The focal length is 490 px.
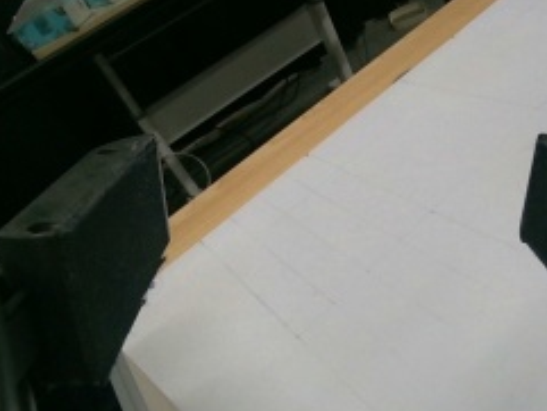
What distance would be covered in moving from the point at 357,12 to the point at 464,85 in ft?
6.465

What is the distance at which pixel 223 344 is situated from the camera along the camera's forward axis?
312 millimetres

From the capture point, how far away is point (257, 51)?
172.8cm

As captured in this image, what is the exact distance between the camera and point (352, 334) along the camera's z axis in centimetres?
27.3

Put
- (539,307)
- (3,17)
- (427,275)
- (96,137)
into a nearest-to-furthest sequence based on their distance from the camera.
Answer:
(539,307) → (427,275) → (3,17) → (96,137)

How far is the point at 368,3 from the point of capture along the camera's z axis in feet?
7.276

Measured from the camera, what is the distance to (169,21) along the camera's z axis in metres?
1.545

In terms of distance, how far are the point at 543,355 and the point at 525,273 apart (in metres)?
0.048

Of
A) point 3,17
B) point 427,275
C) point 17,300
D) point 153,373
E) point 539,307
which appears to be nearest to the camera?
point 17,300

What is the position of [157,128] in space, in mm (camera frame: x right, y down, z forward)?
(-372, -252, 1639)

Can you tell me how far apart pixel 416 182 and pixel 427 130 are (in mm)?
62

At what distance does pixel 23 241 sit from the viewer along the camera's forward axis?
73 mm

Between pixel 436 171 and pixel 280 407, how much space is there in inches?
7.48

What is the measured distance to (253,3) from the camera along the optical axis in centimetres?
170.1

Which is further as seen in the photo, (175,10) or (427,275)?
(175,10)

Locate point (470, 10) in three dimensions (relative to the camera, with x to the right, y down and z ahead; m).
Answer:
(0.228, -0.225, 0.542)

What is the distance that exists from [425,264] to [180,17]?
4.783ft

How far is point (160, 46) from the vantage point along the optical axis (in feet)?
5.151

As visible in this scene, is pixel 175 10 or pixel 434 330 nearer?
pixel 434 330

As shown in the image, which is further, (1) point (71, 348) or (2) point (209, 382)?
(2) point (209, 382)

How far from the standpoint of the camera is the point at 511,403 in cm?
20.8

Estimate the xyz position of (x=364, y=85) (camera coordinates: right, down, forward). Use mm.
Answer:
(98, -129, 519)
